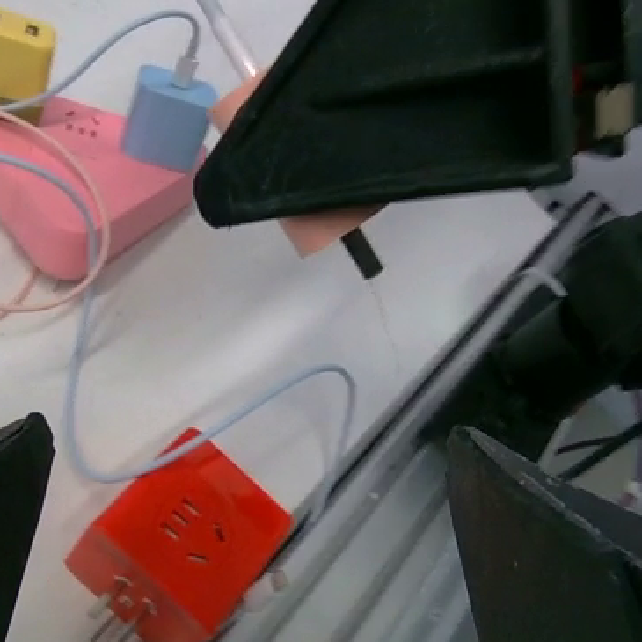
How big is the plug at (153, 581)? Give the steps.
Actual size ≈ 9.2 cm
Endpoints: (96, 639), (253, 482)
Size in pixels = sqrt((253 - 96)^2 + (639 - 482)^2) = 222 px
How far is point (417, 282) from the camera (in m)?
0.482
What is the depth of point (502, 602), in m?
0.113
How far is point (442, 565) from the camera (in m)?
0.366
